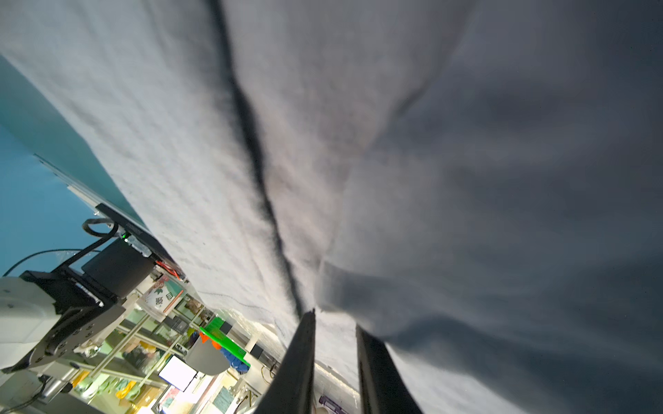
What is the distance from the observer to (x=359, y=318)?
8.4 centimetres

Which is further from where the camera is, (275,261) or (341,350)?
(341,350)

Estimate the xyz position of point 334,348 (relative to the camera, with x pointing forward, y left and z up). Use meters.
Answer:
(0.145, -0.001, -0.090)

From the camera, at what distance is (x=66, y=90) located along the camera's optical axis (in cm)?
6.6

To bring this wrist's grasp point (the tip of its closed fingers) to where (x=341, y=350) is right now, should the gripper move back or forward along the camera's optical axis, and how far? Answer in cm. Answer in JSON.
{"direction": "forward", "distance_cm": 4.5}

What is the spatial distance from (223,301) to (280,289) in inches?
4.33

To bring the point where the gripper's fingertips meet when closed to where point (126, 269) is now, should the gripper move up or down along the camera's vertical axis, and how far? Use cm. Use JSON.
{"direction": "down", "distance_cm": 3.8}

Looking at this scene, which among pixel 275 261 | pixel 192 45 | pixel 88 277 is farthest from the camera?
pixel 88 277

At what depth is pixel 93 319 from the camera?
0.258 m

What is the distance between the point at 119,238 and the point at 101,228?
46 millimetres

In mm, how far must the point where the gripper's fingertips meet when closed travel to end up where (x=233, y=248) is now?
54

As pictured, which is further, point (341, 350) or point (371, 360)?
point (341, 350)

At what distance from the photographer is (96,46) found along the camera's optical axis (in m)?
0.049

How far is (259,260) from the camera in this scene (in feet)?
0.337

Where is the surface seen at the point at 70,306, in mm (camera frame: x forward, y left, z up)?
(252, 284, -113)

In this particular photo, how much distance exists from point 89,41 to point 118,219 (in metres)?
0.340

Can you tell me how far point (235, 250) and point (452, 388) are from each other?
4.15 inches

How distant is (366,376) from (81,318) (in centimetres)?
35.0

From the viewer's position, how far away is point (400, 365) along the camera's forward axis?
0.098 m

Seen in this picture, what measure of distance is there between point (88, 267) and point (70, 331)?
64 millimetres

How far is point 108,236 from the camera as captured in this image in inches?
12.04

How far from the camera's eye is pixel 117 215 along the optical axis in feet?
0.976

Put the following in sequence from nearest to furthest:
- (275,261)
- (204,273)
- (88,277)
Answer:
1. (275,261)
2. (204,273)
3. (88,277)

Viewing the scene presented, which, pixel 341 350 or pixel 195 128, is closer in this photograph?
pixel 195 128

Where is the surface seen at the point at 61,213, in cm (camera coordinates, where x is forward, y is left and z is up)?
(48.0, 56.1, -3.5)

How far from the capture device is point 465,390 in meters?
0.087

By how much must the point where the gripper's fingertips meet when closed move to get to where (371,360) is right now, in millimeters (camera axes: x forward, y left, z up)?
(-26, -13, 5)
